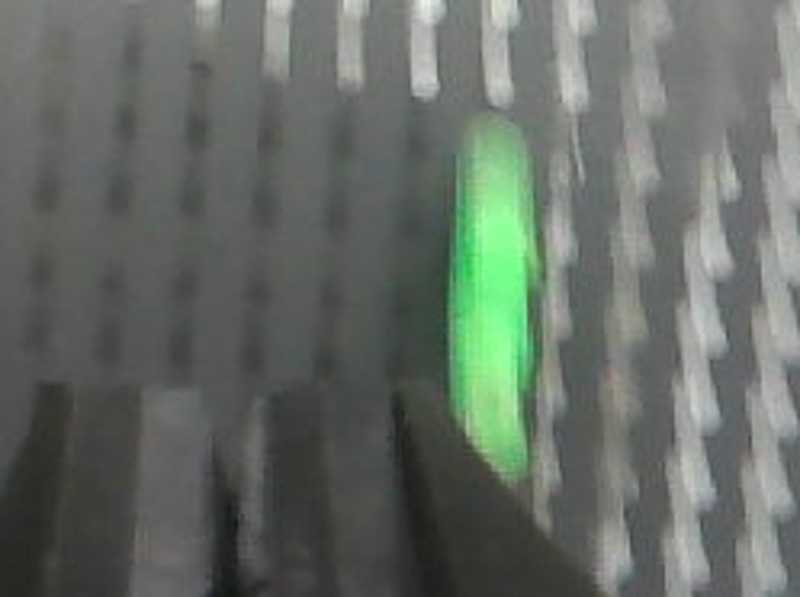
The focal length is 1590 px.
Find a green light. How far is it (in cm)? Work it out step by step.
Position in the image: (493, 345)
Edges: (450, 296), (530, 299)
Apparent span = sqrt((530 - 450)^2 + (299 - 296)^2) = 80 px
Real span: about 1.7 cm
Distance from the camera = focal length * real span / apparent span = 1590 * 1.7 / 80 = 33.8 cm
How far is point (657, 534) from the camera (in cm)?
35.1
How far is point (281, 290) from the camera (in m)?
0.356
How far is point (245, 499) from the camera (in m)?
0.101
